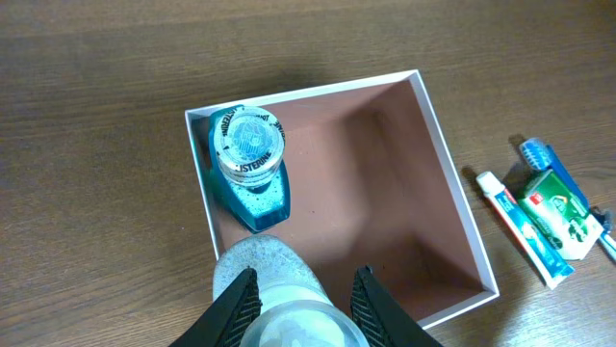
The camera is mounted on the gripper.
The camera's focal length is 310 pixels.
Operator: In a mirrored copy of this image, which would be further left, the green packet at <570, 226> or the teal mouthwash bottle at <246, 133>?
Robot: the green packet
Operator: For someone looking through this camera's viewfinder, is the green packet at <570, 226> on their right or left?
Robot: right
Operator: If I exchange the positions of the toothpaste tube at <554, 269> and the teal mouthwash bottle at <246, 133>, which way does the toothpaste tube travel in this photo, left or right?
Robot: left
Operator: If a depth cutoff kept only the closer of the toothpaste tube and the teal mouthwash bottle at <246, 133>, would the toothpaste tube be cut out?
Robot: yes
